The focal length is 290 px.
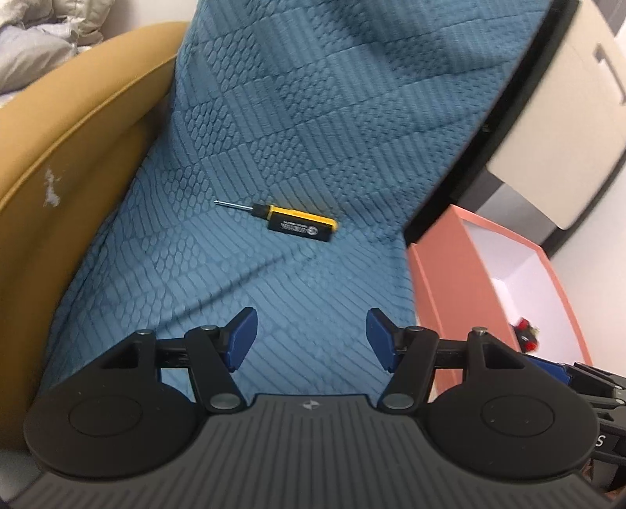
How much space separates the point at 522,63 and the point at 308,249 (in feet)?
1.349

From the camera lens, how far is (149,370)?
0.067 meters

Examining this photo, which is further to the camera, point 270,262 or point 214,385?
point 270,262

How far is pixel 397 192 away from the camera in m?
0.389

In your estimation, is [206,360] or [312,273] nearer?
[206,360]

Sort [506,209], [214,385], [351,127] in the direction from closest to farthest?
[214,385], [351,127], [506,209]

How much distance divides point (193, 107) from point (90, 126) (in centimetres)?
15.2

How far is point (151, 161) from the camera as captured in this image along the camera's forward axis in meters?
0.305

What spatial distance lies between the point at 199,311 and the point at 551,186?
55.4 centimetres

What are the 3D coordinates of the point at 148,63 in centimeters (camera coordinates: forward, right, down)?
(21.6, -16.4, -18.2)

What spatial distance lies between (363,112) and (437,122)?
9.5 centimetres

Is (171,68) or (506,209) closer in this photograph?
(171,68)

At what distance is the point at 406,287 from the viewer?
39.3 cm

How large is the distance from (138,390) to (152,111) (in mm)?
313

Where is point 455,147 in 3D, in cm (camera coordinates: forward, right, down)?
(33.6, 18.7, -12.9)

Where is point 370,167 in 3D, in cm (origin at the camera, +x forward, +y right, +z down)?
(36.7, 7.6, -10.1)

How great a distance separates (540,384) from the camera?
52mm

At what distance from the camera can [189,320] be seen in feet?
0.857

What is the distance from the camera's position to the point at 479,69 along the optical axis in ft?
0.853

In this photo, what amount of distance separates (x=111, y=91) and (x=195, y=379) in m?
0.239

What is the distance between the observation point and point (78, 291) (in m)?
0.207

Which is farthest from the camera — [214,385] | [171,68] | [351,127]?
[351,127]

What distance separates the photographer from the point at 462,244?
0.346m
